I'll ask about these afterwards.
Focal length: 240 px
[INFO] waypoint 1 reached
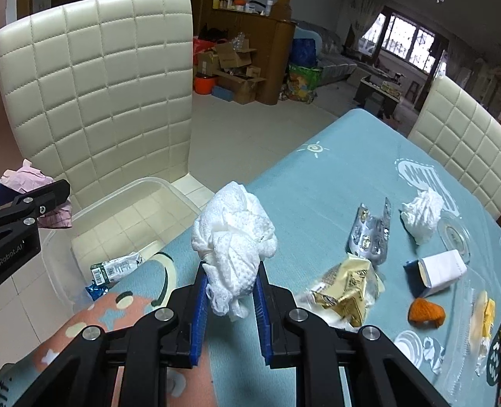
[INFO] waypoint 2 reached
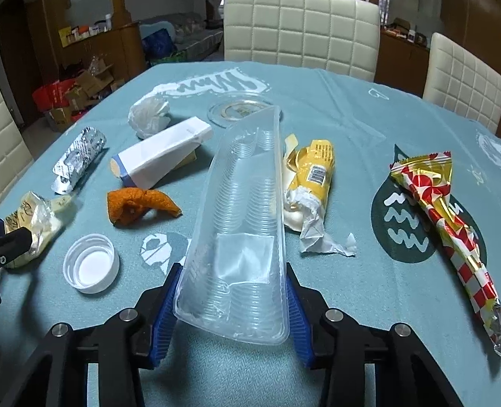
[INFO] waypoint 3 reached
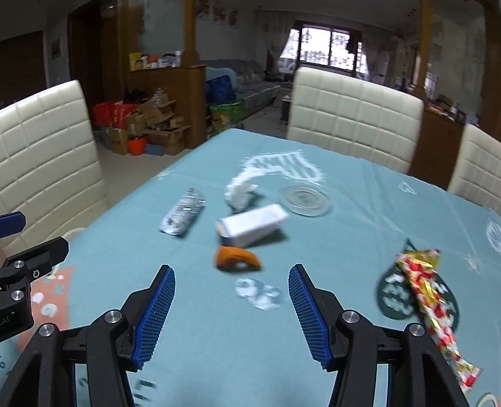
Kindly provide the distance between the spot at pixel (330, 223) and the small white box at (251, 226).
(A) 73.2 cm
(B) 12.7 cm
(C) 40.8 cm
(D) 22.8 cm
(B)
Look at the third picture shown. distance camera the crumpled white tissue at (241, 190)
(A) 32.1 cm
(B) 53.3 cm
(A)
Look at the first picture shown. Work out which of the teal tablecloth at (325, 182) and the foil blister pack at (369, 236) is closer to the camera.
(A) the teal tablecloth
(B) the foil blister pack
(B)
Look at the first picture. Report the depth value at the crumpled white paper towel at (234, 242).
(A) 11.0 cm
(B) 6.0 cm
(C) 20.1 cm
(A)
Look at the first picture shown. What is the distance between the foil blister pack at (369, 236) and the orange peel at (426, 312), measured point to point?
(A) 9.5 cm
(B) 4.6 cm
(A)
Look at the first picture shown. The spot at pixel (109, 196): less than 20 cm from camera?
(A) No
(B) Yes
(A)
